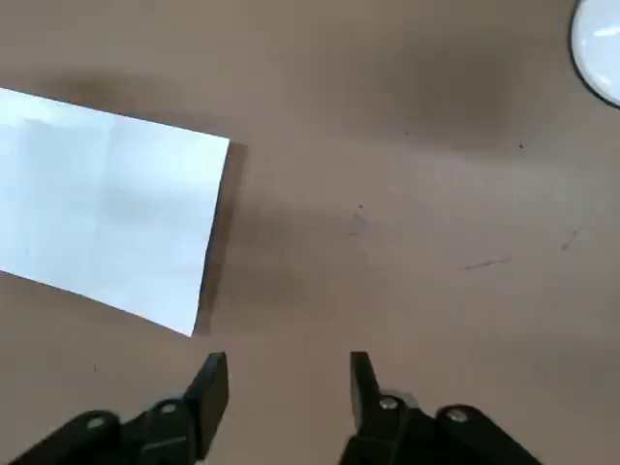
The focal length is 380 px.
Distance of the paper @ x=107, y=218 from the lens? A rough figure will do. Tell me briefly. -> Depth: 42 centimeters.
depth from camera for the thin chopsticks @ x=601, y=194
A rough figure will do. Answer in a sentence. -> No thin chopsticks in view, so I can't say.
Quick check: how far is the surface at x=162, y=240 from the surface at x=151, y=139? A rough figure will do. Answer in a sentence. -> It's about 11 centimeters.
